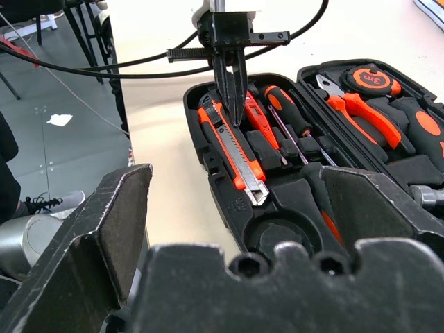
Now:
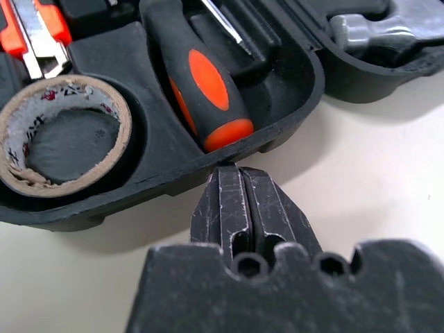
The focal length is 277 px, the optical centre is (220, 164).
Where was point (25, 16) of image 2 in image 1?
[240, 167]
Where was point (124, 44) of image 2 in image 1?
[299, 190]
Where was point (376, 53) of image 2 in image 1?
[440, 209]
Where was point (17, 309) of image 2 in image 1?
out of view
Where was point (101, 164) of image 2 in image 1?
hidden
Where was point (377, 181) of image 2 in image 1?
out of view
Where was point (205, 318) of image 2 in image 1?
on the gripper
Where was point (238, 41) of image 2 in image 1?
hidden
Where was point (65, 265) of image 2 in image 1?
hidden
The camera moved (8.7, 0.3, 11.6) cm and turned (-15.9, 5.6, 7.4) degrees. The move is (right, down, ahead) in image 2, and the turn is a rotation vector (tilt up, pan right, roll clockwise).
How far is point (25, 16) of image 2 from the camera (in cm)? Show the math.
Same point in image 1: (240, 167)
Lens distortion: small
Corrected for the turn = (240, 167) rotated by (15.9, -5.6, -7.4) degrees = (208, 88)
Parallax in x = 208 − 25 = 183 px
Pixels from centre = 208 − 220 = -12 px
Depth = (focal length × move right − pixels from centre × move ahead) ÷ parallax = (277 × 8.7 − (-12) × 11.6) ÷ 183 = (2409.9 − (-139.2)) ÷ 183 = 2549.1 ÷ 183 = 13.9 cm
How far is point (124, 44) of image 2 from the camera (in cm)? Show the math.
Same point in image 1: (299, 190)
Lens distortion: small
Corrected for the turn = (299, 190) rotated by (15.9, -5.6, -7.4) degrees = (269, 104)
Parallax in x = 269 − 124 = 145 px
Pixels from centre = 269 − 220 = 49 px
Depth = (focal length × move right − pixels from centre × move ahead) ÷ parallax = (277 × 8.7 − 49 × 11.6) ÷ 145 = (2409.9 − 568.4) ÷ 145 = 1841.5 ÷ 145 = 12.7 cm
